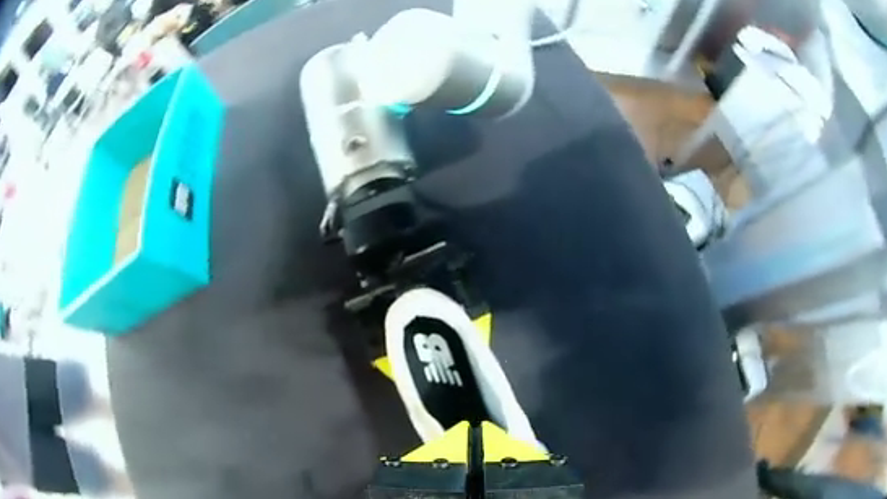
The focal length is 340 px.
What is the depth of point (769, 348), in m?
1.010
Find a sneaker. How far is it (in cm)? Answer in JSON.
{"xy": [449, 377], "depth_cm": 31.9}
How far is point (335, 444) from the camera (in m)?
0.333
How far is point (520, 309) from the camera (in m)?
0.374
